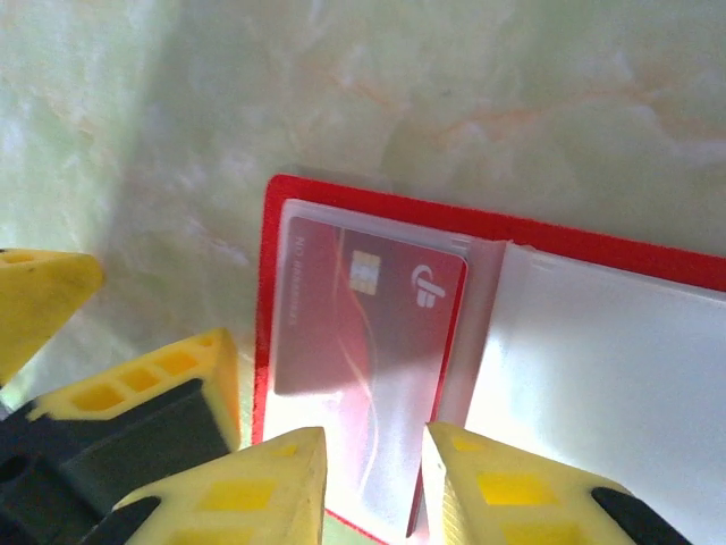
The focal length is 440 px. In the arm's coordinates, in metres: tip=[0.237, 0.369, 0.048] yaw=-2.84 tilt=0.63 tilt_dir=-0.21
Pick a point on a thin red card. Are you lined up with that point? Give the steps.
Thin red card: pixel (363, 329)
Where the gripper would land if lowered straight down: (429, 399)
Gap right in the picture: about -0.019 m
Gap up in the picture: about 0.016 m
Picture right, in the arm's axes = (cos(yaw), sin(yaw)) = (cos(-2.84), sin(-2.84)) = (-0.955, -0.297)
Picture up, in the arm's axes = (-sin(yaw), cos(yaw)) = (0.297, -0.955)
Move = gap right * picture right + gap up * picture up = -0.019 * (-0.955, -0.297) + 0.016 * (0.297, -0.955) = (0.023, -0.010) m
Target = tip + move = (0.237, 0.369) + (0.023, -0.010) = (0.260, 0.359) m
Distance to move = sqrt(0.023^2 + (-0.010)^2) = 0.025 m
Lined up (within 0.02 m)? 0.025 >= 0.02, so no
